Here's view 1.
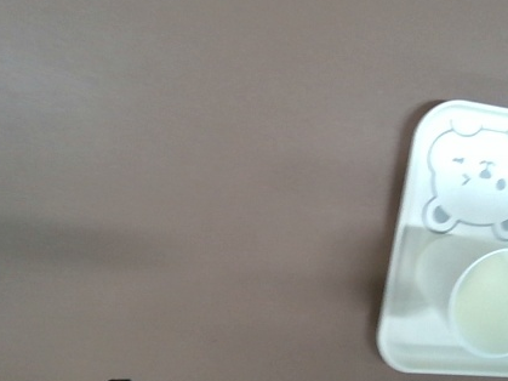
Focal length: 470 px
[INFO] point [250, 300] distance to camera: 36.3 cm
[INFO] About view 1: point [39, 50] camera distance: 33.3 cm
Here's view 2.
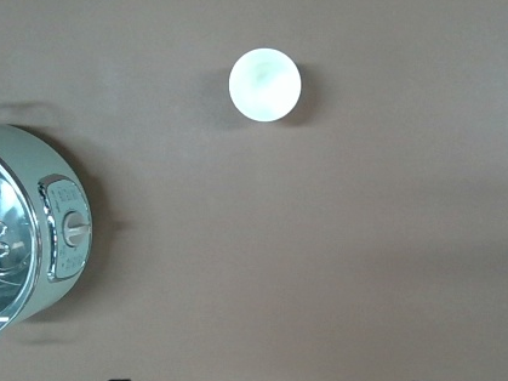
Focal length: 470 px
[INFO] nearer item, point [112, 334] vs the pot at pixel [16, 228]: the pot at pixel [16, 228]
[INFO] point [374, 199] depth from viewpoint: 59.4 cm
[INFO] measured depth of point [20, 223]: 56.7 cm
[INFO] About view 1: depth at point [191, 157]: 34.7 cm
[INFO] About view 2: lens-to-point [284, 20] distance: 59.1 cm
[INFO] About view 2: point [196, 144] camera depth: 61.8 cm
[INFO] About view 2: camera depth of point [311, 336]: 62.0 cm
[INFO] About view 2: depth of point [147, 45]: 61.5 cm
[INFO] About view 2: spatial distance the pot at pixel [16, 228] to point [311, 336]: 38.6 cm
